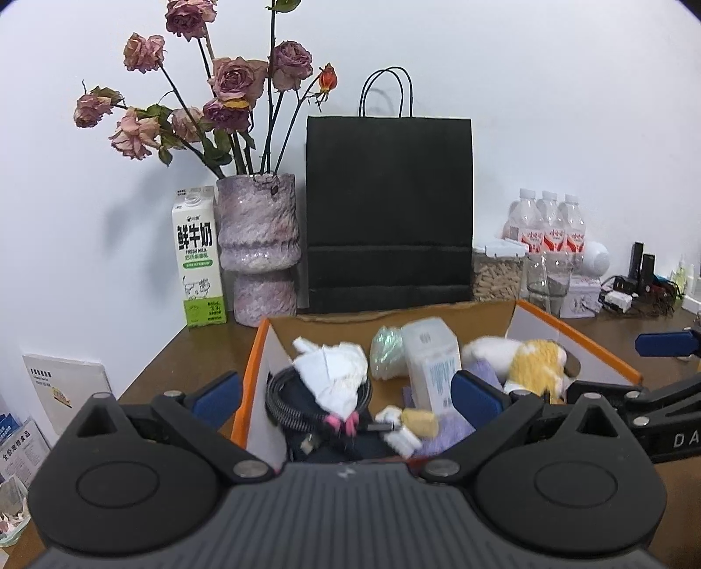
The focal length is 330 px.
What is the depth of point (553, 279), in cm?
51.0
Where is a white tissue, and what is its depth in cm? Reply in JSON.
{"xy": [332, 372], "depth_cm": 24.2}
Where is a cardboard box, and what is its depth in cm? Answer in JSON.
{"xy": [519, 321], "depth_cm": 38.8}
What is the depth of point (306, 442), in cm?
19.8
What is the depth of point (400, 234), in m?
0.48
